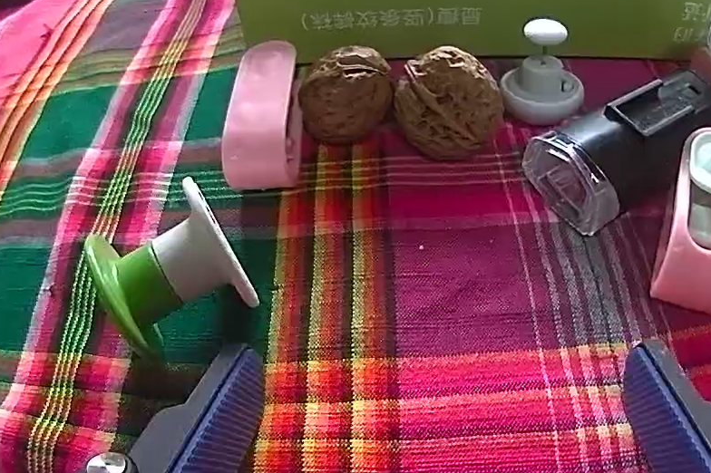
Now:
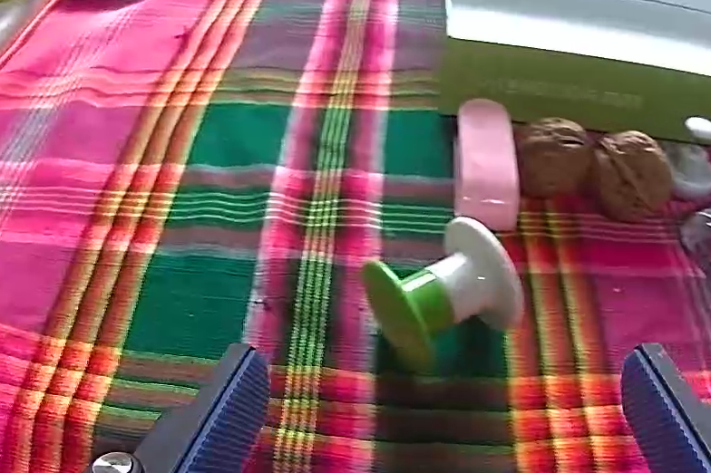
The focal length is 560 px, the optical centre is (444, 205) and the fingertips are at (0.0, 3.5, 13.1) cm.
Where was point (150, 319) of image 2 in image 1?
out of view
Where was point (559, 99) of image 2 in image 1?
[374, 27]
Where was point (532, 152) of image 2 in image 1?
[312, 91]
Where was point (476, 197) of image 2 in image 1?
[239, 153]
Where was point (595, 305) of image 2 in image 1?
[388, 270]
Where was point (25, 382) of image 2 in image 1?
out of view
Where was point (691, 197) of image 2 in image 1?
[540, 121]
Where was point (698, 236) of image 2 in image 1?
[543, 170]
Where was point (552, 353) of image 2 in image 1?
[321, 332]
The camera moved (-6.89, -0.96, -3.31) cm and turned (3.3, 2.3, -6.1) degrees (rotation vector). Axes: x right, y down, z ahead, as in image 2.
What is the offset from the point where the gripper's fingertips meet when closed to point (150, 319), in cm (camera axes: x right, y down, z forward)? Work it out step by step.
Same point in image 1: out of view, so can't triangulate
Estimated depth ~ 15.0 cm
Right of the camera ~ -8.9 cm
Down from the camera ~ 3.5 cm
Offset = (right, down, depth) - fingertips = (-8.9, 3.5, 15.0) - (0.0, 3.5, 13.1) = (-8.9, 0.0, 1.9) cm
Would the fingertips close on that exact spot? no
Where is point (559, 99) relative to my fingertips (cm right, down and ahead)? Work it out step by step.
Same point in image 1: (374, 27)
Lens distortion: small
Without the rotation = (374, 27) rotated by (-3.3, -2.3, 6.1) degrees = (370, 54)
Disparity in x = 370 - 559 = -189 px
Pixels from centre = 370 - 444 = -74 px
Depth = (focal length * move right - pixels from centre * move ahead) / disparity = (560 * (-6.89) - (-74) * (-3.31)) / (-189) = (-3858.4 - 244.94) / (-189) = -4103.34 / (-189) = 21.7 cm
Right of the camera ~ 4.6 cm
Down from the camera ~ -4.2 cm
Offset = (right, down, depth) - fingertips = (4.6, -4.2, 21.7) - (0.0, 3.5, 13.1) = (4.6, -7.7, 8.6) cm
Would the fingertips close on that exact spot? no
